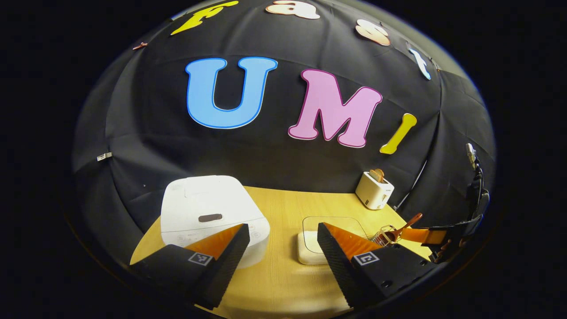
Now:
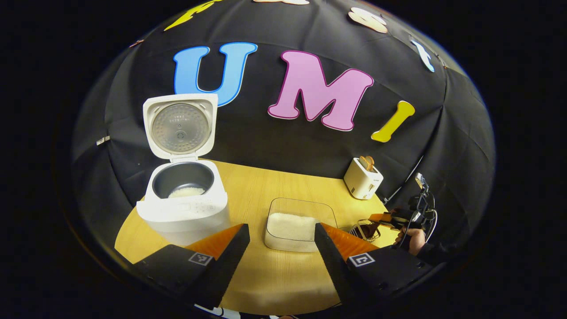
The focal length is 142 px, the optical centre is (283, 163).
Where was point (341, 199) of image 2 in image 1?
[358, 212]
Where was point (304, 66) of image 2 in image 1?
[322, 86]
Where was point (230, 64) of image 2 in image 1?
[249, 81]
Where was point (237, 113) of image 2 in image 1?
[256, 134]
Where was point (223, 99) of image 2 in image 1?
[243, 119]
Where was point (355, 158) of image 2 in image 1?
[365, 172]
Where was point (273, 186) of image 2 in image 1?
[292, 206]
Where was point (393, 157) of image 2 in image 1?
[399, 167]
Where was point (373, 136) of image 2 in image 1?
[381, 150]
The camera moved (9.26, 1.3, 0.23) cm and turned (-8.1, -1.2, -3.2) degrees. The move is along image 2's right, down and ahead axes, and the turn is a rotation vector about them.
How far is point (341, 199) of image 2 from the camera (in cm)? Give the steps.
Match in image 1: (358, 212)
Lens distortion: too large to triangulate
Depth by eye ≈ 64.6 cm
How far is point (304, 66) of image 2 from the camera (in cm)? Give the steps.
Match in image 1: (322, 86)
Lens distortion: too large to triangulate
Depth by eye ≈ 35.8 cm
